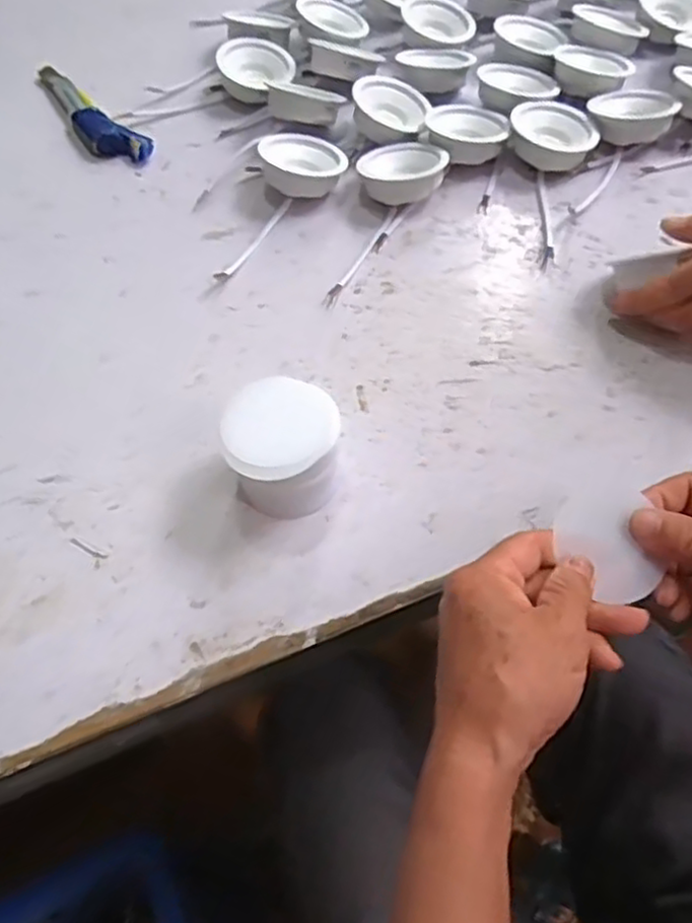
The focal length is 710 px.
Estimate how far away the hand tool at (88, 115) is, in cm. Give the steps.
Edges: (37, 76), (149, 159)
Physical size across the view ≈ 13.0 cm
Size in pixels = √((149 − 37)² + (159 − 76)²) = 139 px
Depth = focal length × physical size ÷ size in pixels = 710 × 13.0 ÷ 139 = 66.4 cm
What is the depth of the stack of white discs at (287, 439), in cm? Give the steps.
Edges: (280, 376), (280, 519)
Physical size across the view ≈ 8.3 cm
Size in pixels = 519 − 376 = 143 px
Depth = focal length × physical size ÷ size in pixels = 710 × 8.3 ÷ 143 = 41.2 cm
